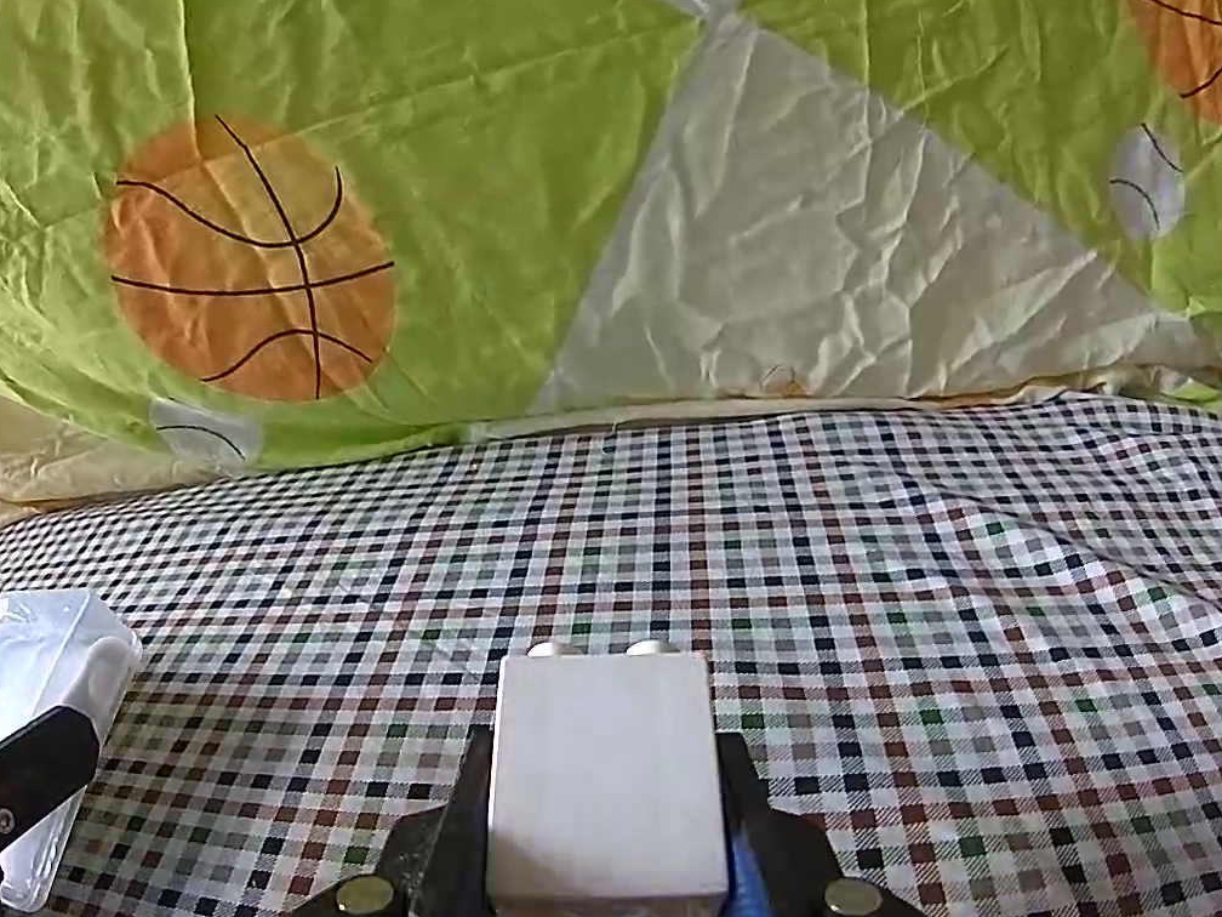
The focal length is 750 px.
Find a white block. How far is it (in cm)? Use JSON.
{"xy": [609, 839], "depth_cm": 9.2}
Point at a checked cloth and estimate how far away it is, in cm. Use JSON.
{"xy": [1114, 665], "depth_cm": 20.7}
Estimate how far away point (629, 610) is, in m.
0.266
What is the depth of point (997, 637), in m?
0.229
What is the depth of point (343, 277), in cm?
32.2
